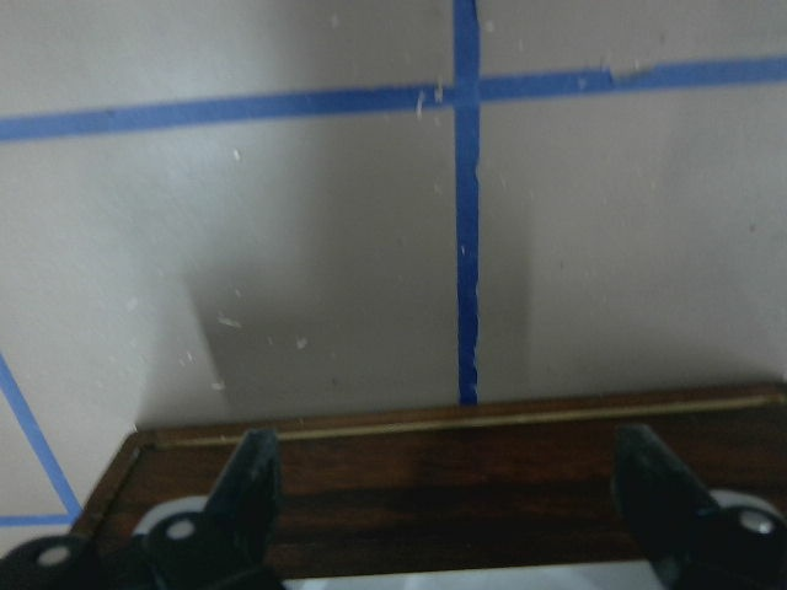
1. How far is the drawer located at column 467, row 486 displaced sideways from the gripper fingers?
1.5 centimeters right.
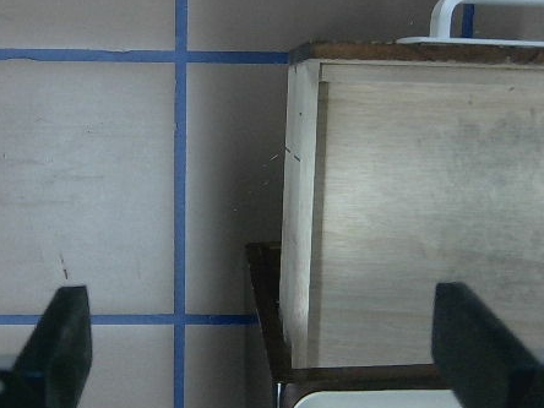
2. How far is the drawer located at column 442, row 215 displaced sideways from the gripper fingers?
13.0 centimeters right.
